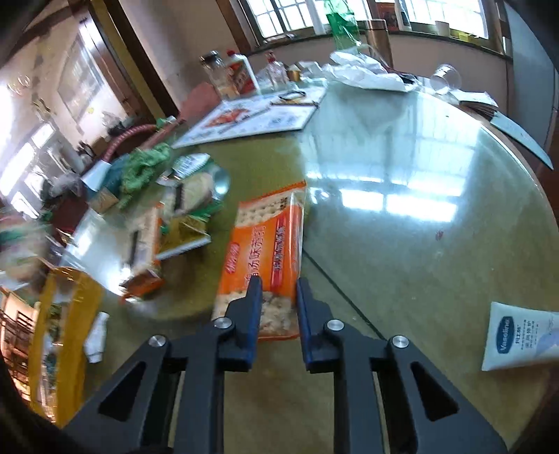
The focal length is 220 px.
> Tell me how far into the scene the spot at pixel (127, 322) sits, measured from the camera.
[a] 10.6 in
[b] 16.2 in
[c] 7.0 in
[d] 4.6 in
c
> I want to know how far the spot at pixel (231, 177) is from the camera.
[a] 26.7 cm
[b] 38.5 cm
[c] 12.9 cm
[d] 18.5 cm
a
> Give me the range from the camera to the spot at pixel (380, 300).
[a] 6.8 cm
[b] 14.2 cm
b
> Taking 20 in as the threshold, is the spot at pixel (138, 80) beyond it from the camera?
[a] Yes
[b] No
a
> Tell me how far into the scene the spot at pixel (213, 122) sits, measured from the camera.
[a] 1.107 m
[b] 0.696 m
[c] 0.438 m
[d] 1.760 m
c
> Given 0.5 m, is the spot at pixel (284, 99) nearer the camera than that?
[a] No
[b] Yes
b
